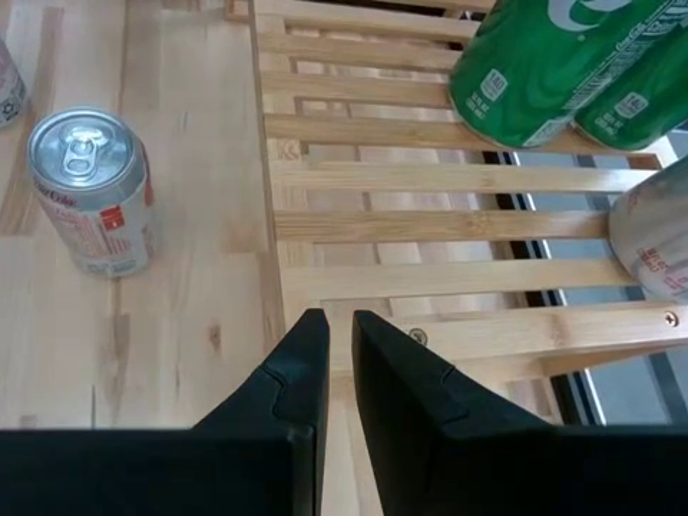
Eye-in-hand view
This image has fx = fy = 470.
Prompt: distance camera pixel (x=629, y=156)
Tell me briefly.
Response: Pixel (x=629, y=156) sits about 0.29 m away.

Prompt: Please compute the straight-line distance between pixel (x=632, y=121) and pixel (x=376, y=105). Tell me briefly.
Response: Somewhere around 0.13 m.

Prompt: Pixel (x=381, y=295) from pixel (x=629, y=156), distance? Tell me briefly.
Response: Roughly 0.19 m.

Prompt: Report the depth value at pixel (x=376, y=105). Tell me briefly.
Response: Close to 0.25 m.

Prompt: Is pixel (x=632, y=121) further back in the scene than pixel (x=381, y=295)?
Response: Yep

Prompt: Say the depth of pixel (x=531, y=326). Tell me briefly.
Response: It's roughly 0.22 m from the lens.

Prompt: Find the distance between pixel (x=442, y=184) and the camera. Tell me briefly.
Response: I'd estimate 0.24 m.

